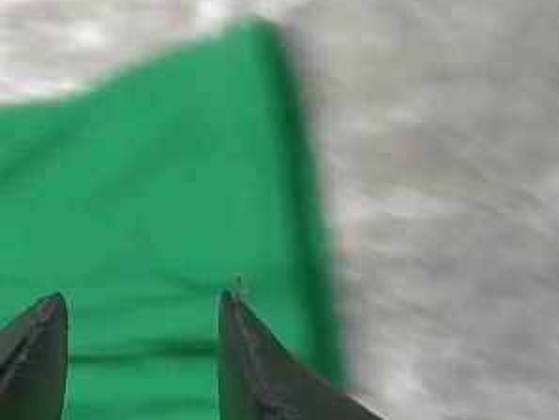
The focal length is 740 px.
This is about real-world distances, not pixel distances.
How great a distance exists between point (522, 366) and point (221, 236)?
0.099 m

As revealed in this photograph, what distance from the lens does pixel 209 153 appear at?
0.240m

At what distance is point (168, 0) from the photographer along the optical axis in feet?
0.789

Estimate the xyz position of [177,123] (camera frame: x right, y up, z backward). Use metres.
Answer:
(-0.034, 0.028, -0.241)

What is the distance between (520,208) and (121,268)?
0.127 meters

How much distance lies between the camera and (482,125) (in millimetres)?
228

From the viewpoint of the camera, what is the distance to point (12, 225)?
0.254 meters

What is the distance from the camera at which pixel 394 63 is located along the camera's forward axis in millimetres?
231

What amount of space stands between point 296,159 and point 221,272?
0.044 metres

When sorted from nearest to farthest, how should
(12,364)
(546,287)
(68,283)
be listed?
(12,364)
(546,287)
(68,283)

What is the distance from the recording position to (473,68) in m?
0.227

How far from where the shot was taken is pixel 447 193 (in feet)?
0.758

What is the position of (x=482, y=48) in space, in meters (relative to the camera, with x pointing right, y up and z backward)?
(0.058, 0.047, -0.227)

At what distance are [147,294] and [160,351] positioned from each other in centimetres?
2.0

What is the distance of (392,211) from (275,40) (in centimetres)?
6.4

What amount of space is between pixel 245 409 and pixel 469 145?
15.3 cm

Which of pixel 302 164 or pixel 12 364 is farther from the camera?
pixel 302 164

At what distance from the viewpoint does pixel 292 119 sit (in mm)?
237

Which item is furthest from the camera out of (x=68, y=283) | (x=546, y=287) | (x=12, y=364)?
(x=68, y=283)

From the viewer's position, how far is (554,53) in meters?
0.224

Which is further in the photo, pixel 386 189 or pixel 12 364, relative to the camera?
pixel 386 189

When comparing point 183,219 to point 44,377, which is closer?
point 44,377

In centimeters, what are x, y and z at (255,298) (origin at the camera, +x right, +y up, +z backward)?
(-0.8, -2.9, -24.1)
